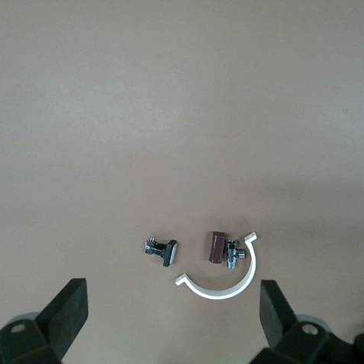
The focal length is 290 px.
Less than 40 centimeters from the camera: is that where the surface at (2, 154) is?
no
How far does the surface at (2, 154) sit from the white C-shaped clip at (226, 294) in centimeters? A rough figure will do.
57
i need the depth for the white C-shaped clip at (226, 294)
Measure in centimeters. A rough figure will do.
62
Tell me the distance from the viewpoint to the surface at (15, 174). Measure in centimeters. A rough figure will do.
65
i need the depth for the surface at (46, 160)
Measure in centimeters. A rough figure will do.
63
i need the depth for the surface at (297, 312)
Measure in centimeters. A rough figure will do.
63
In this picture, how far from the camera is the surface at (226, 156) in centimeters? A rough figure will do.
60
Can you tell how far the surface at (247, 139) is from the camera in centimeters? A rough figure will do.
59
